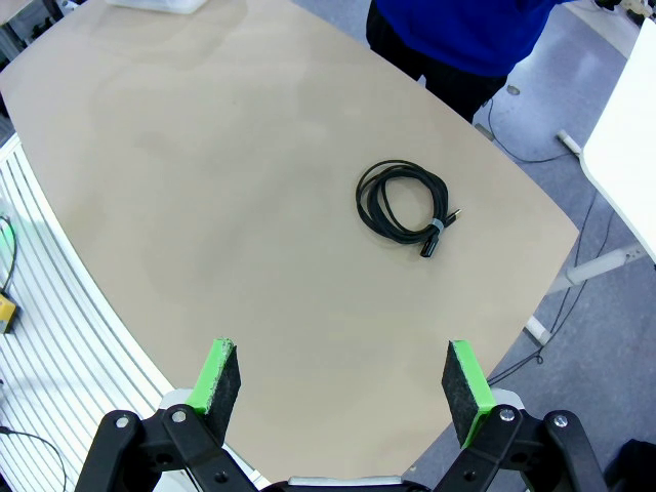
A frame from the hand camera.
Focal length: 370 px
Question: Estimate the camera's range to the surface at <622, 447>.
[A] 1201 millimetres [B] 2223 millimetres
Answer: [A]

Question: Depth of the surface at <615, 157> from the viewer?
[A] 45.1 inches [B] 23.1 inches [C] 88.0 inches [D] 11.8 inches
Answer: [B]

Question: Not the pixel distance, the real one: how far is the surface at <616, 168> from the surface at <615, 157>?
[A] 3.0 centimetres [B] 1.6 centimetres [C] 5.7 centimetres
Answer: [A]

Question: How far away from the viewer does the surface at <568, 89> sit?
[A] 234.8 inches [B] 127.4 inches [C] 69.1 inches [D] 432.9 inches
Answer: [C]

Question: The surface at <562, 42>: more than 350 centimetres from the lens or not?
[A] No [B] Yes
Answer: [A]

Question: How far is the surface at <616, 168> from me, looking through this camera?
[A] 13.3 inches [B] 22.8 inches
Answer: [B]

